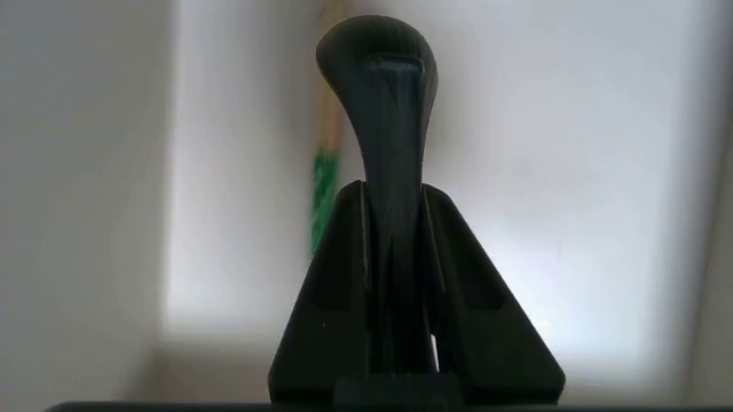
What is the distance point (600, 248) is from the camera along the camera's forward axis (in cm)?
23.6

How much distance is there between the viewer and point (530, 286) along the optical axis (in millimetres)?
239

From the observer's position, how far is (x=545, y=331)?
0.24 meters

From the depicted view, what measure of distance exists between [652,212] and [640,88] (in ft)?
0.25

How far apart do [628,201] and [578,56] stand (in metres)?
0.10

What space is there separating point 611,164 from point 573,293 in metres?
0.09

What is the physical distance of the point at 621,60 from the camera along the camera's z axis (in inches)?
8.62

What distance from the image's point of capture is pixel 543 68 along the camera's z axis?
0.22 m

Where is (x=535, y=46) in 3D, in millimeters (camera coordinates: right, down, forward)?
(102, -95, 221)

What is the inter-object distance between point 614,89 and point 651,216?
0.272 ft

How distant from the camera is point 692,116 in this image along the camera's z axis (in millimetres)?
223

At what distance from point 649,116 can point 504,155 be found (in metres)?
0.09

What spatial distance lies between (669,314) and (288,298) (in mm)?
242

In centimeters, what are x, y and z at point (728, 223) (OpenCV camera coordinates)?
(20.6, 1.0, 21.0)

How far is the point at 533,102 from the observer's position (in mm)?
229

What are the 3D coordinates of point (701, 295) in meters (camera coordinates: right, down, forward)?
(0.204, 0.054, 0.224)

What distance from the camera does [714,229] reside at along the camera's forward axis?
8.57 inches

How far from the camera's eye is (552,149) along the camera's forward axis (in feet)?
0.76
